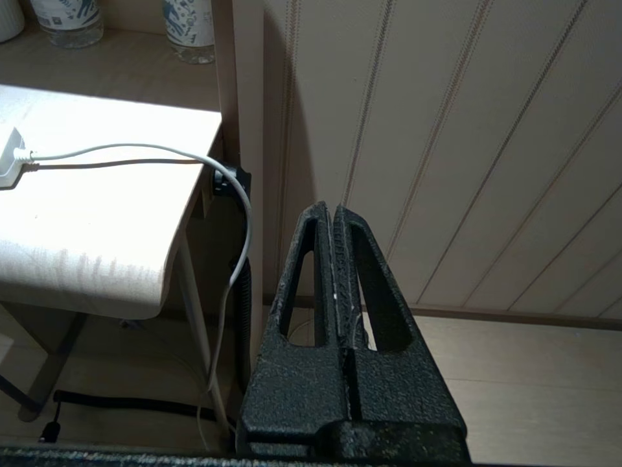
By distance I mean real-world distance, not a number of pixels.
the point at x=197, y=126 → the point at x=105, y=184 length: 0.106m
the point at x=41, y=145 observed depth: 0.368m
depth diff the point at x=440, y=263 - the point at x=44, y=261: 0.695m
distance from the point at x=518, y=303 to the point at x=41, y=145: 1.130m
dist the point at x=440, y=263 to the point at x=466, y=383: 0.319m
the point at x=197, y=126 z-depth: 0.405m
lens-to-point at x=105, y=184 distance: 0.345m
